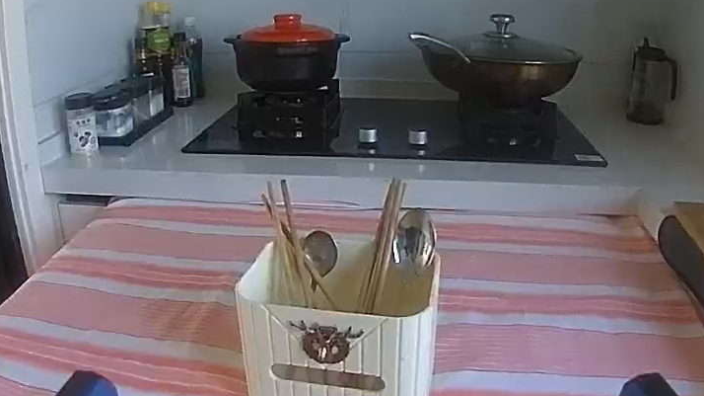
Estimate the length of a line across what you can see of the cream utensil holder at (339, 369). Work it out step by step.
Actual size ~ 15.9 cm
Edge pixels: (240, 332), (434, 346)
Apparent size = sqrt((434 - 240)**2 + (346 - 332)**2) = 195 px
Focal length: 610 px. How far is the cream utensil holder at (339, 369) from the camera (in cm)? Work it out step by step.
Depth = focal length * actual size / apparent size = 610 * 15.9 / 195 = 49.7 cm
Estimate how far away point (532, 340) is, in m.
0.620
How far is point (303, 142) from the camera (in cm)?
109.5
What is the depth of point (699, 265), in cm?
66.2
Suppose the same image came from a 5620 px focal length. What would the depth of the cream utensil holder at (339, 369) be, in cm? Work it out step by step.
Depth = focal length * actual size / apparent size = 5620 * 15.9 / 195 = 458.2 cm
